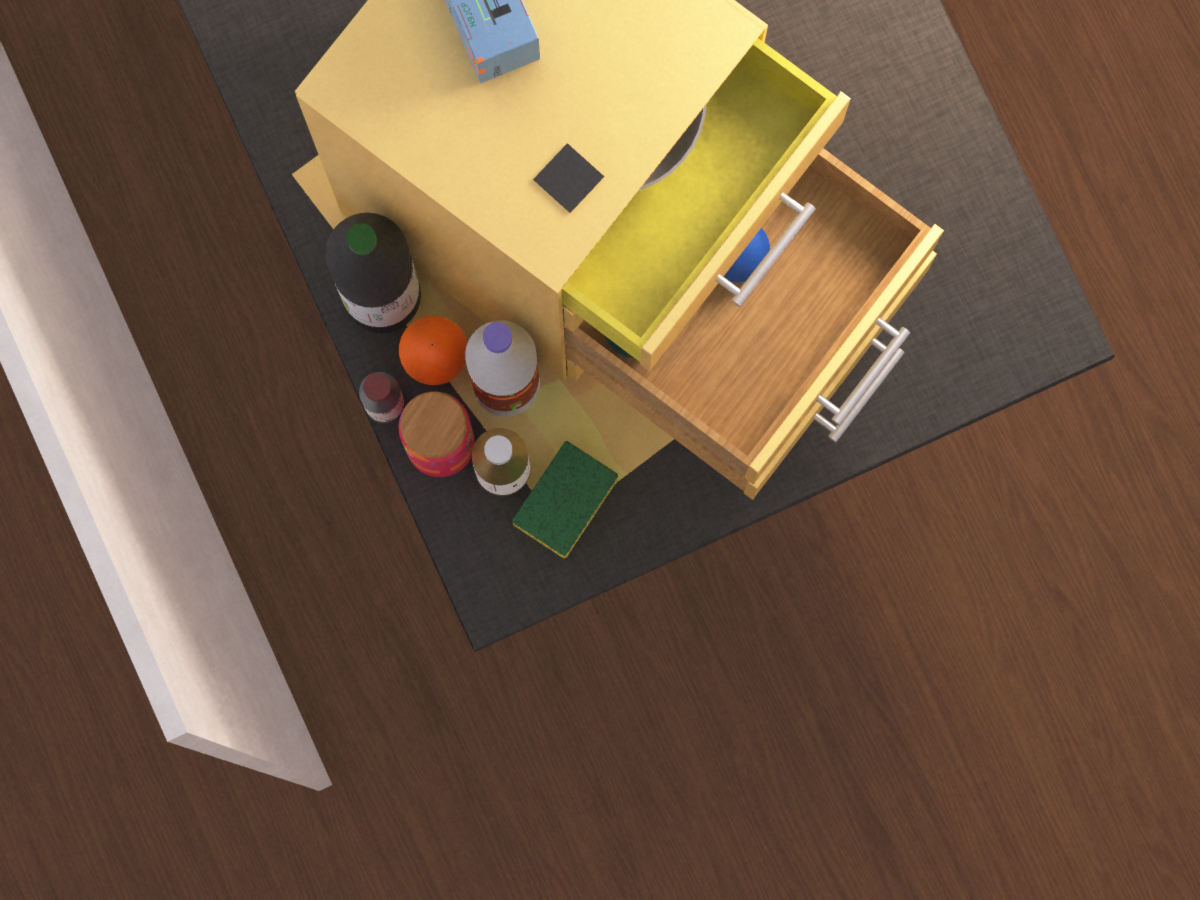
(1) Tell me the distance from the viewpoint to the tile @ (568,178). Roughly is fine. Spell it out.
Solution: Ten feet
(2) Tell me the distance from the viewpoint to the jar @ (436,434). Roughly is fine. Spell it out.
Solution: Eleven feet
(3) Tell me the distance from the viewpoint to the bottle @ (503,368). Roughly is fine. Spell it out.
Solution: Eleven feet
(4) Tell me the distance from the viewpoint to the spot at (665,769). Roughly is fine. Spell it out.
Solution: Fourteen feet
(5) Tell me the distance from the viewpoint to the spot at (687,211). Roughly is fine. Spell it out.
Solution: Ten feet
